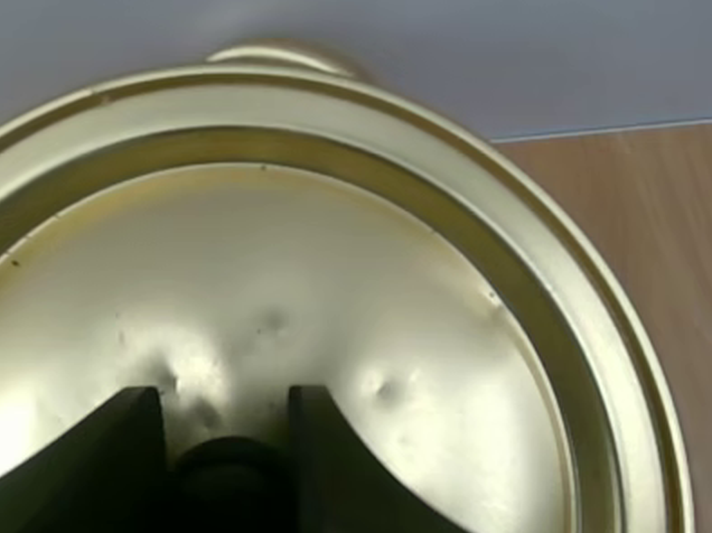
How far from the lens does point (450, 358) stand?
14.3 cm

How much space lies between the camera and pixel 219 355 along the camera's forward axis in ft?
0.46

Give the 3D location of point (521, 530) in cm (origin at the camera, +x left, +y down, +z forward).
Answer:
(-3.1, 5.0, 13.9)

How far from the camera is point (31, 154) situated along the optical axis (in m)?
0.14

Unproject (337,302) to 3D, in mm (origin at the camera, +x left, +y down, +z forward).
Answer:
(4, 7, 144)

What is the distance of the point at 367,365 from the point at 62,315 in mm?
63

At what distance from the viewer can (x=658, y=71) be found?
0.23 m

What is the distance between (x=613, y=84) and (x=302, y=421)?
0.17m

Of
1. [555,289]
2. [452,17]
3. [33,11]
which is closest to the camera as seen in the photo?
[555,289]

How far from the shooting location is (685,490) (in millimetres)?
130

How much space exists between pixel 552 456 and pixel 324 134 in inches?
3.04

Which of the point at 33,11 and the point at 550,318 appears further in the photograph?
the point at 33,11

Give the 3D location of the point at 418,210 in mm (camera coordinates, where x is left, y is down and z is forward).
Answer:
(-13, -12, 146)

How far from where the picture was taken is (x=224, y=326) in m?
0.14

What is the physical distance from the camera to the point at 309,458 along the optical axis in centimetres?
9.2

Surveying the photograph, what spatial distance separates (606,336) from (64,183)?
0.11 metres

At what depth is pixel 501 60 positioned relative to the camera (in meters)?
0.21

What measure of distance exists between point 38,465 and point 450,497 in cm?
8.0

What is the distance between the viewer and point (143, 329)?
0.459 feet

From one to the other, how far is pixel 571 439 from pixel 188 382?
7.5 cm

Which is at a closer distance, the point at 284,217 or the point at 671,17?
the point at 284,217

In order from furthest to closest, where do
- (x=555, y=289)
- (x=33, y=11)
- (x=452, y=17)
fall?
(x=452, y=17) → (x=33, y=11) → (x=555, y=289)
